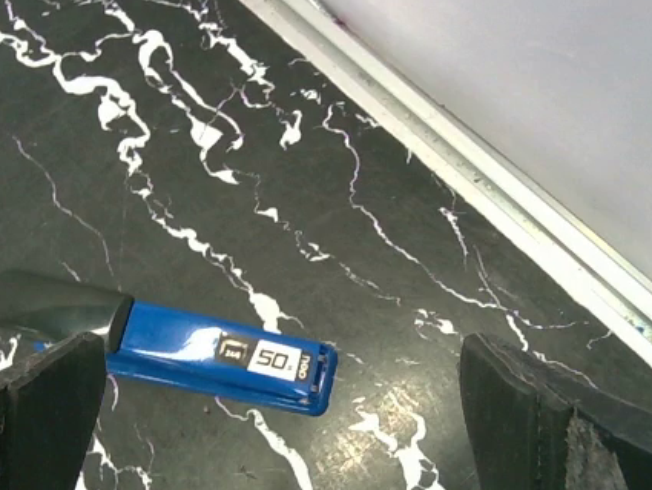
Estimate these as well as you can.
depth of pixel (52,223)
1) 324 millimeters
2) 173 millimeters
1) 324 millimeters
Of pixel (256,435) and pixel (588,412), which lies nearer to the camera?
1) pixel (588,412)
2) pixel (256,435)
1) pixel (588,412)
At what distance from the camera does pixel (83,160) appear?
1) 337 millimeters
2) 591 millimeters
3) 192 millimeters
1) 337 millimeters
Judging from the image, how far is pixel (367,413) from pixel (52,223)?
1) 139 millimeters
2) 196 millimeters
2) 196 millimeters
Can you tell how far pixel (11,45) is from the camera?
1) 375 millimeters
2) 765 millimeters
1) 375 millimeters
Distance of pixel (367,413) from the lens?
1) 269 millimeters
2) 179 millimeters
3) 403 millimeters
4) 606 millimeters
1) 269 millimeters
